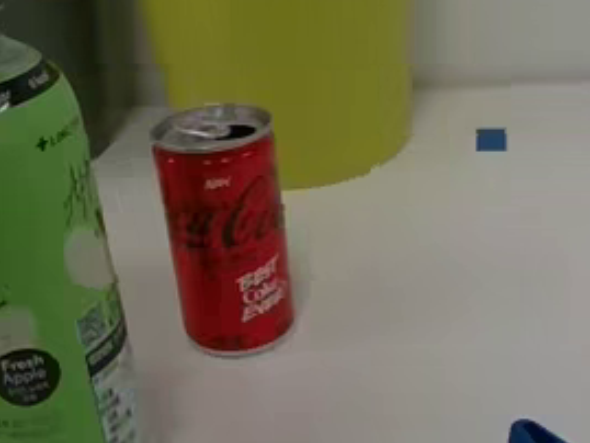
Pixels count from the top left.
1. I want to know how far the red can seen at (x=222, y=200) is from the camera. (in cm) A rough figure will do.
The red can seen at (x=222, y=200) sits about 35 cm away.
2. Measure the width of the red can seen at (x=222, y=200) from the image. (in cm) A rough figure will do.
It measures about 5 cm.
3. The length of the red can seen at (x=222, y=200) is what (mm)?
It comes to about 110 mm.
